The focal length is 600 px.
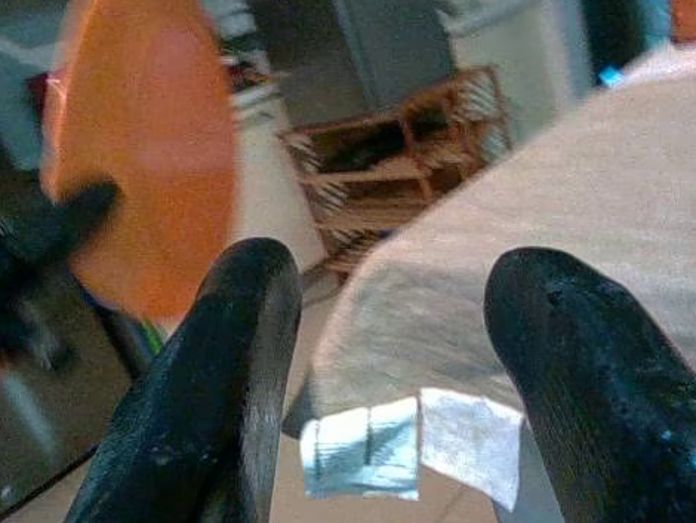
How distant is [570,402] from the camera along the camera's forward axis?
0.073m

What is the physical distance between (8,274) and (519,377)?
0.224 m

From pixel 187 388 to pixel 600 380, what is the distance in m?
0.044

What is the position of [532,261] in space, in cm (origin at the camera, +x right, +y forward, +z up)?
(2.8, 9.0, 0.0)

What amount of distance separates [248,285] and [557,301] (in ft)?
0.134

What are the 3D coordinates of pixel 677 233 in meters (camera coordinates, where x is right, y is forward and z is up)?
(0.142, 0.258, 0.012)

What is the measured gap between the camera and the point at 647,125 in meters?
0.411

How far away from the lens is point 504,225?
0.336m

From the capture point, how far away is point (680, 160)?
334 mm

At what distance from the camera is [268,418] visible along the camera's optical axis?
75mm

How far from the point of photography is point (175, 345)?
7.1 centimetres

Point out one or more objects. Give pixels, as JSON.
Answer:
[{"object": "plate", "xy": [142, 123]}]

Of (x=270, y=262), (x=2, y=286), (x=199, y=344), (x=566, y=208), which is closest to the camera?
(x=199, y=344)

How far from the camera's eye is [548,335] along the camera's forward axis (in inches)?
3.14

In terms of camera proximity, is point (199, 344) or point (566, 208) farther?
point (566, 208)

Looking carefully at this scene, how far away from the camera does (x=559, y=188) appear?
0.361 metres

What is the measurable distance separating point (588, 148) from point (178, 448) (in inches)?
15.93

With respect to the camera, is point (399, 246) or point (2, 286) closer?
point (2, 286)
